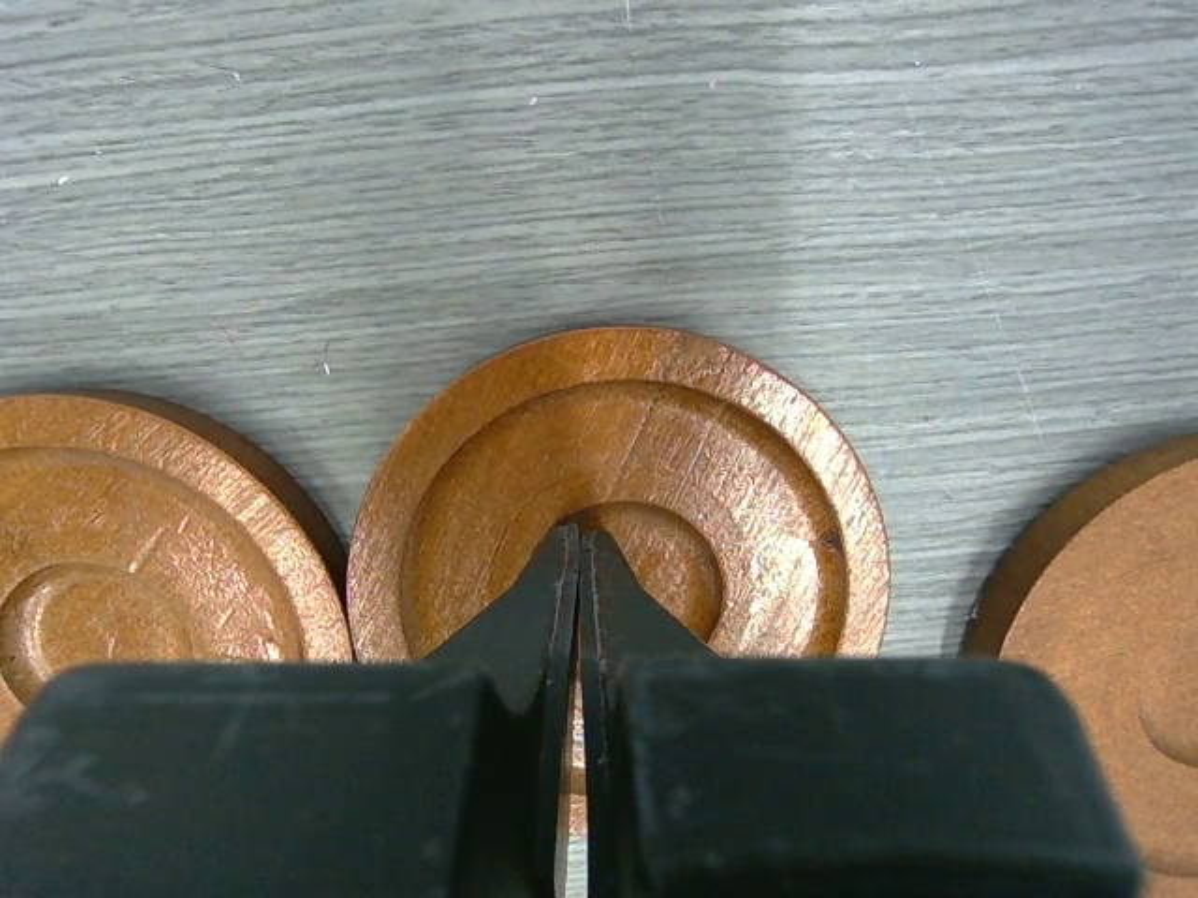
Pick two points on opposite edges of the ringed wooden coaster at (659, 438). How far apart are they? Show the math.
Physical size ≈ 9.8 cm
Edge pixels: (368, 495), (871, 489)
Apparent size = sqrt((871 - 368)^2 + (495 - 489)^2) = 503 px
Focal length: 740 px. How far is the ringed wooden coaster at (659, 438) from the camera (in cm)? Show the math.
Depth = focal length * physical size / apparent size = 740 * 9.8 / 503 = 14.4 cm
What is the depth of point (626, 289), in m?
0.14
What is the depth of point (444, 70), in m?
0.14
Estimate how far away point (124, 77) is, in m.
0.14
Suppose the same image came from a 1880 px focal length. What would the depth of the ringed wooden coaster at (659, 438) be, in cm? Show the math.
Depth = focal length * physical size / apparent size = 1880 * 9.8 / 503 = 36.6 cm
